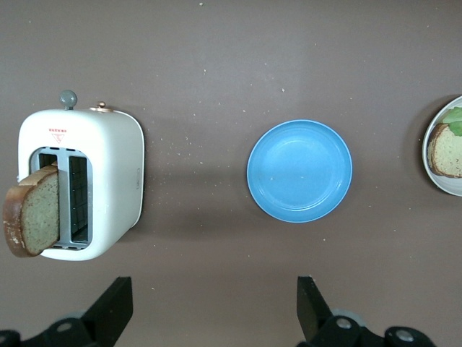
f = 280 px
Seen from the wrist camera, the slice near (32, 220) is offset from the fingertips by 9 inches to the left.
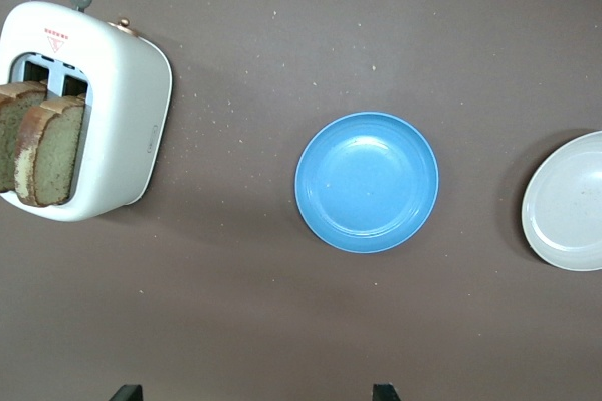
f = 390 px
Seen from the wrist camera, the white toaster near (125, 111) is offset from the fingertips by 6 inches to the left.
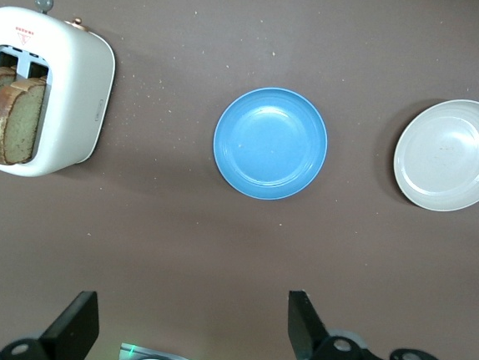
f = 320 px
Seen from the wrist camera, the white toaster near (79, 72) is offset from the fingertips by 7 inches to the left.
